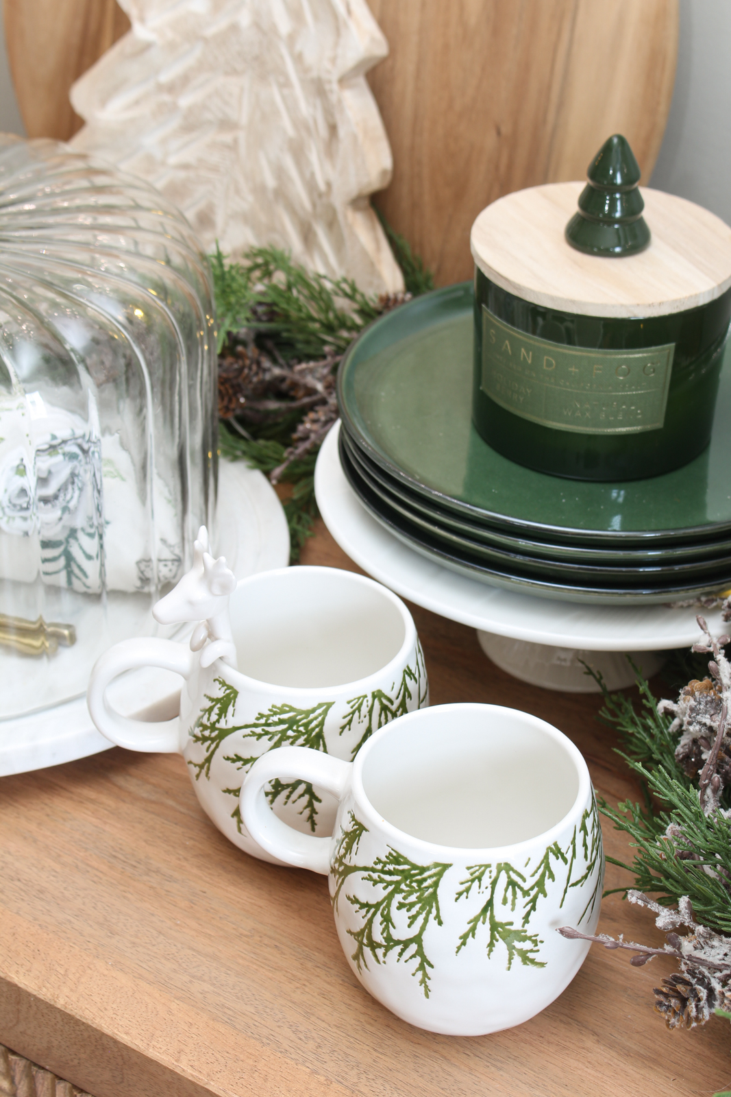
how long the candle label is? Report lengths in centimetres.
8.0 cm.

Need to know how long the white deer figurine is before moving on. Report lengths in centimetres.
5.2 cm.

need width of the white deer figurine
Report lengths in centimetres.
2.8 cm.

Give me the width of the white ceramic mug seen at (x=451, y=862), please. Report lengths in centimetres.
11.0 cm.

